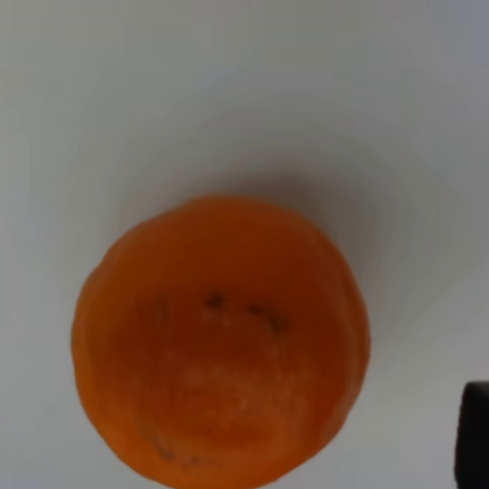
The approach depth from the fingertips to the tangerine at (221, 342) is about 29 mm.
